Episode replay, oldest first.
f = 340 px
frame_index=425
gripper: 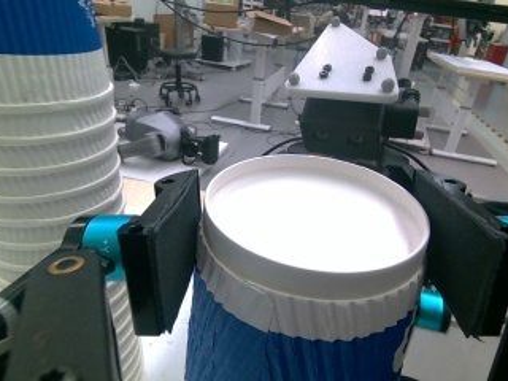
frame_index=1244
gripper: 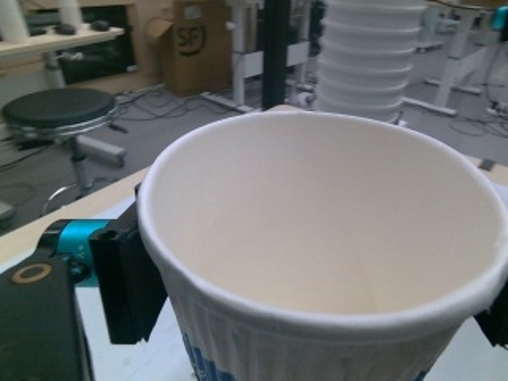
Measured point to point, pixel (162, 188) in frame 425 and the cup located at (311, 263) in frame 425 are 4.5 centimetres apart.
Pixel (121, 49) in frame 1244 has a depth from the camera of 256.1 centimetres.
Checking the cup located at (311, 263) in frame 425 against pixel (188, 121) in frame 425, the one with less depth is the cup located at (311, 263) in frame 425.
